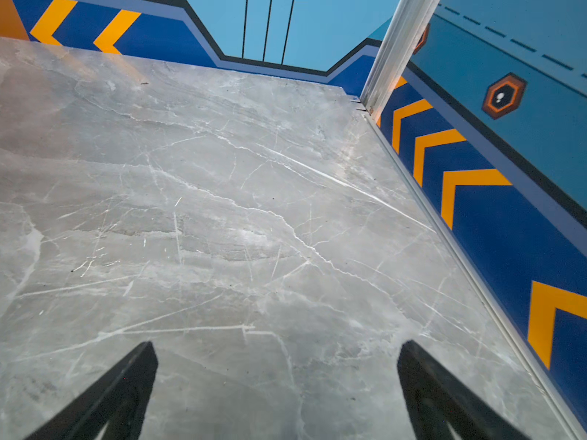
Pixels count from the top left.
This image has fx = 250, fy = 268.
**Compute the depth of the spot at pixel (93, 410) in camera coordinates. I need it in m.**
approx. 0.062m

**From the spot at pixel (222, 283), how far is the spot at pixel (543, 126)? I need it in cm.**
approx. 35.5cm

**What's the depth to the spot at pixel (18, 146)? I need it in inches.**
approx. 8.5in

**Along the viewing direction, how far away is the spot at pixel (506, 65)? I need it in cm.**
approx. 30.8cm

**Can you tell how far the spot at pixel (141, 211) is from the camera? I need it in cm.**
approx. 21.0cm

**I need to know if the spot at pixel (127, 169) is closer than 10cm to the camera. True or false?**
false

